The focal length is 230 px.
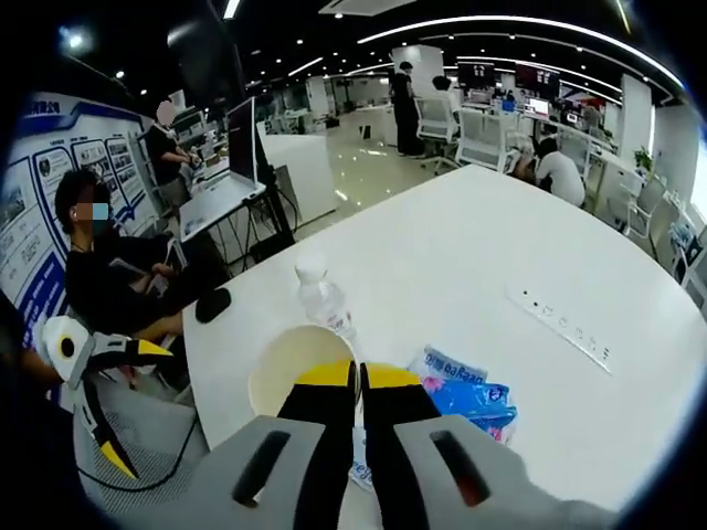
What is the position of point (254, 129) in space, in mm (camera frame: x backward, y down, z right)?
(-464, -320, -253)

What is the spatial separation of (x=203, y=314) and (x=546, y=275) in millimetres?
754

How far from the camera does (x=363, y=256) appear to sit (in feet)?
1.696

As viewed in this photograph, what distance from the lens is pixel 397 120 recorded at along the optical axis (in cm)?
298.6

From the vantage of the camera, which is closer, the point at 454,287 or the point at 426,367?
the point at 426,367

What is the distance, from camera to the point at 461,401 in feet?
0.718

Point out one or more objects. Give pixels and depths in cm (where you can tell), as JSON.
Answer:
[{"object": "power strip", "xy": [563, 326]}, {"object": "paper cup", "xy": [293, 364], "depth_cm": 13.3}]

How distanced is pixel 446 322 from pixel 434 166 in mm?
2974

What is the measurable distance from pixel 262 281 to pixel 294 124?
18.480 feet

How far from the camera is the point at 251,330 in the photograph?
15.67 inches

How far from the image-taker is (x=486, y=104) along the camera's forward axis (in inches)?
87.58

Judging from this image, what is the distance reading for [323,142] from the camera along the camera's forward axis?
1827 millimetres

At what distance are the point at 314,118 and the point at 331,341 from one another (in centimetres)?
621.3

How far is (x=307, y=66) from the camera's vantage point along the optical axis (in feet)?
14.436

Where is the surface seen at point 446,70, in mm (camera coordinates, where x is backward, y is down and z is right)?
(-3560, -4193, 1943)

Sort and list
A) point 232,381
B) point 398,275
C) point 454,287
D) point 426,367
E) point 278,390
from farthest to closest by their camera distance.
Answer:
point 398,275
point 454,287
point 232,381
point 426,367
point 278,390

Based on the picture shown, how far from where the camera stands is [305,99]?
4.899 metres

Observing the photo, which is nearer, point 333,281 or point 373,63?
point 333,281
